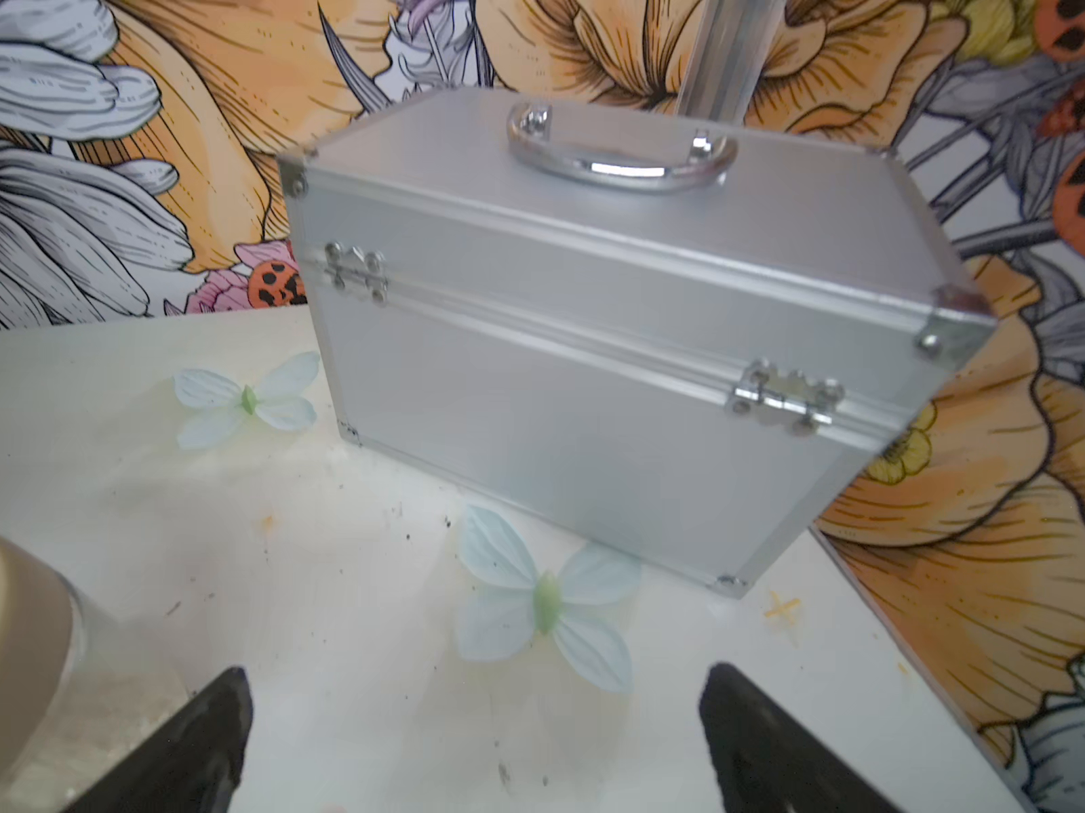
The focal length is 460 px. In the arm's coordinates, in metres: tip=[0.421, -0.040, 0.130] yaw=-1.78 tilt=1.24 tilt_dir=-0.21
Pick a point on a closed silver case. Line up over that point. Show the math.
Closed silver case: pixel (612, 353)
Going straight down, the gripper lands at: (472, 789)
Gap right in the picture ~ 0.051 m
Gap up in the picture ~ 0.113 m
Picture right, in the arm's axes = (cos(yaw), sin(yaw)) = (cos(-1.78), sin(-1.78)) = (-0.208, -0.978)
Picture up, in the arm's axes = (-sin(yaw), cos(yaw)) = (0.978, -0.208)
Move = gap right * picture right + gap up * picture up = 0.051 * (-0.208, -0.978) + 0.113 * (0.978, -0.208) = (0.100, -0.073) m
Goal = tip + move = (0.421, -0.040) + (0.100, -0.073) = (0.521, -0.113) m
Length of the move = sqrt(0.100**2 + (-0.073)**2) = 0.124 m
Lined up before the move (within 0.02 m)? 0.124 >= 0.02, so no
